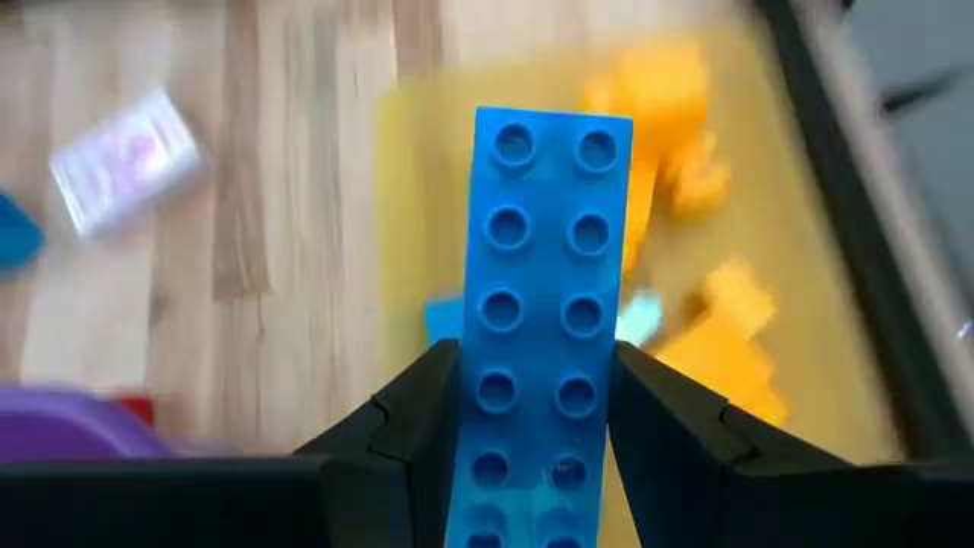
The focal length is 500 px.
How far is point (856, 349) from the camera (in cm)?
24.1
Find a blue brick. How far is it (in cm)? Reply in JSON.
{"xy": [550, 172], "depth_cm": 9.8}
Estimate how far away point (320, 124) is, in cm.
33.5
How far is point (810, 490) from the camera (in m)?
0.046
